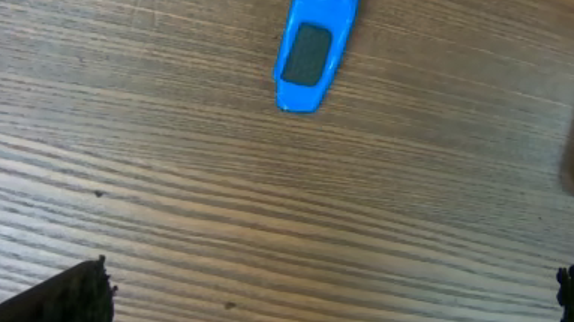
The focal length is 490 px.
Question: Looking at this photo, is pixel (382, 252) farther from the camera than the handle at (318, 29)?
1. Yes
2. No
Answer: 1

